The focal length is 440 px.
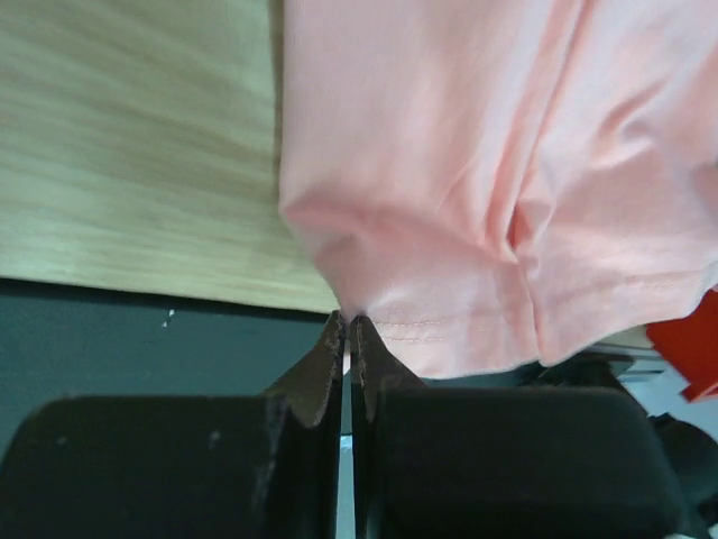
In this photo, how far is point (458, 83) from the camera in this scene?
14.3 cm

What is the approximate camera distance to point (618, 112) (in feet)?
0.603

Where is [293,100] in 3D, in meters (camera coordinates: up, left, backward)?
(0.050, 0.019, -0.127)

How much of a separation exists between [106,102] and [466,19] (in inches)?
4.06

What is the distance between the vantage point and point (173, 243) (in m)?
0.147

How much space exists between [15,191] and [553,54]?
0.171 metres

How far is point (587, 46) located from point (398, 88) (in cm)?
7.4

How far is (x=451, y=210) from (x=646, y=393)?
68.2cm

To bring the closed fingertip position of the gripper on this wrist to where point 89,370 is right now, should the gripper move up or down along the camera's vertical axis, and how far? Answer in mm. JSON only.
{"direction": "down", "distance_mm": 19}

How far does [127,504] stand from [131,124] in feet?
0.368

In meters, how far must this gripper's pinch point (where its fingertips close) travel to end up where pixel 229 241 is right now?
0.052

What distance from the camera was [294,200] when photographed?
149 millimetres

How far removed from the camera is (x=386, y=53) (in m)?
0.128

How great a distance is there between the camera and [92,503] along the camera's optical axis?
1.15 inches

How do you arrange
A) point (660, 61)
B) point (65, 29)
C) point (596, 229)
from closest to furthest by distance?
point (65, 29), point (660, 61), point (596, 229)

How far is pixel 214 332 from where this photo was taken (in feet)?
0.598

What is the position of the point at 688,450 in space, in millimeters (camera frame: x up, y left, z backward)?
(-147, -269, -358)

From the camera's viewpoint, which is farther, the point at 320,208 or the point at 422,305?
the point at 422,305

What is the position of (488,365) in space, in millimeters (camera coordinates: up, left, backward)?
(-49, -67, -229)

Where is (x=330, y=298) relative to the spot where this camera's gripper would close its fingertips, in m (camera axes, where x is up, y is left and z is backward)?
(0.006, 0.010, -0.053)

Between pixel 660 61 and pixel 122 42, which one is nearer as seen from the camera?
pixel 122 42

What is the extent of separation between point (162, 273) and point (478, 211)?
0.405 feet

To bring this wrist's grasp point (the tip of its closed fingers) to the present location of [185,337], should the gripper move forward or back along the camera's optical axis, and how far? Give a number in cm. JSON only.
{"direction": "forward", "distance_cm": 2.8}

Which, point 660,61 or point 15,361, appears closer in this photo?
point 15,361

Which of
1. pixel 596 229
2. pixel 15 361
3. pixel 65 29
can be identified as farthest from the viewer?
pixel 596 229

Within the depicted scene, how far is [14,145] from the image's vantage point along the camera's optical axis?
10.8 cm

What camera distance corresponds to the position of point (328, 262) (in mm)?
164
